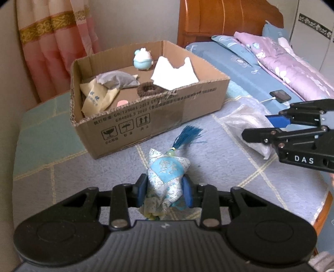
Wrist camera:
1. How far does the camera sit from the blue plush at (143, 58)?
About 12.9 inches.
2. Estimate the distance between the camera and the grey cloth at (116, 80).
About 10.9 inches.
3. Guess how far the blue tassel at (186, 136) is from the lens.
About 9.4 inches.
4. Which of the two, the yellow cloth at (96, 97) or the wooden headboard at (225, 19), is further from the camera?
The wooden headboard.
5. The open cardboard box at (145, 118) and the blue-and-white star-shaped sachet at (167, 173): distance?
About 3.7 inches.
